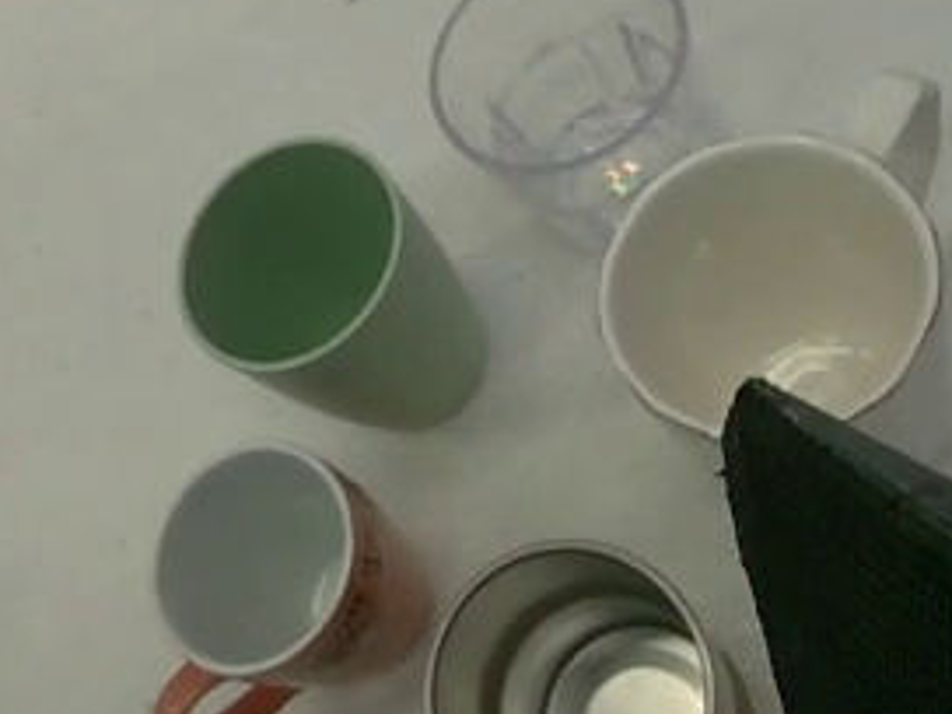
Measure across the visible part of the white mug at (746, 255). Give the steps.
Actual size ~ 8.2 cm
Endpoints: (602, 259), (938, 252)
Size in pixels = sqrt((938 - 602)**2 + (259 - 252)**2) = 336 px
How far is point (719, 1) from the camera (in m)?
0.516
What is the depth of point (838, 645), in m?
0.116
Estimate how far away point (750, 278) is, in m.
0.383
